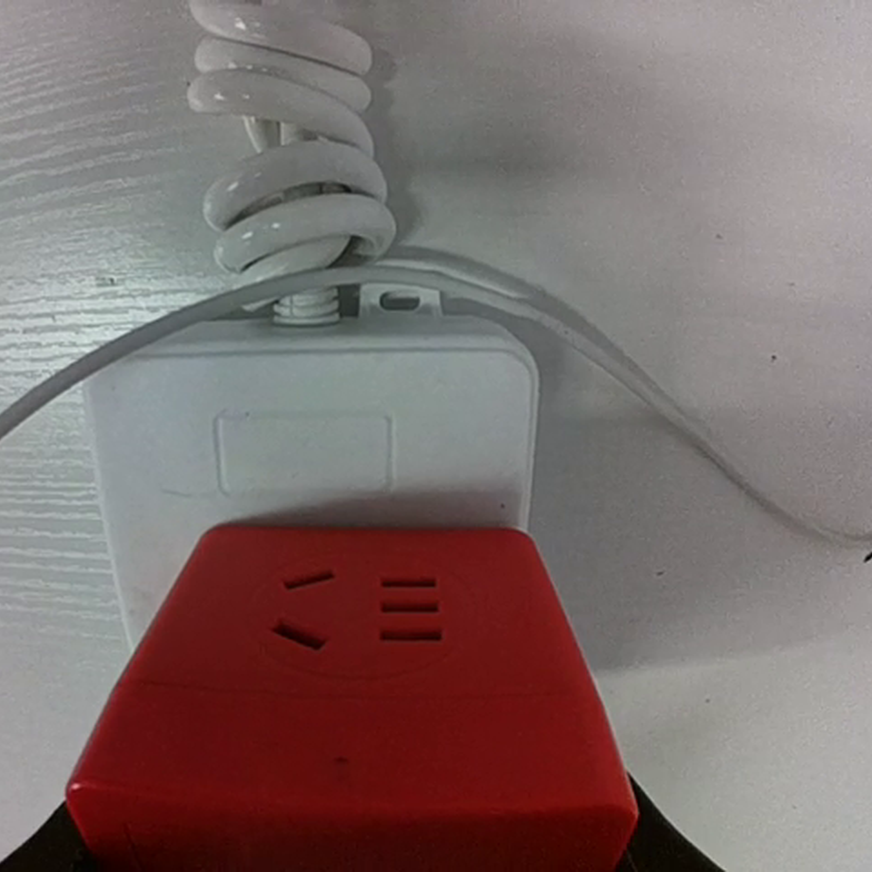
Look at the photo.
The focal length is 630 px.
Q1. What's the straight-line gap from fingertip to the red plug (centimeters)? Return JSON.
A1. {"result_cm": 3.8}

